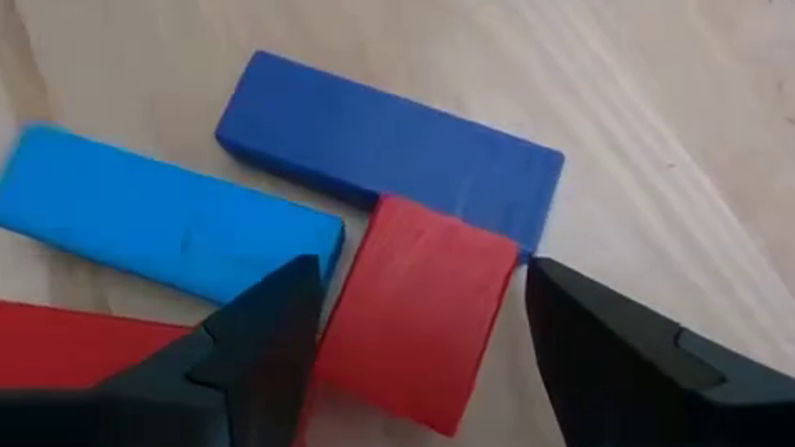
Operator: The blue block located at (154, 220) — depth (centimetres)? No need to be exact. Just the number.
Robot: 11
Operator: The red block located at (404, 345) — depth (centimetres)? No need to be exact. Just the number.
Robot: 10
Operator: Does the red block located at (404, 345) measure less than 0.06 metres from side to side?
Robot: yes
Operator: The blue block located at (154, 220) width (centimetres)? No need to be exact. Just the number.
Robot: 2
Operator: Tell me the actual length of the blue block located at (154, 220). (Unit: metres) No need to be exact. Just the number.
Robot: 0.07
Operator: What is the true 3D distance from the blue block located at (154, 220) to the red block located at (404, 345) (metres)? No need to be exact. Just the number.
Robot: 0.06
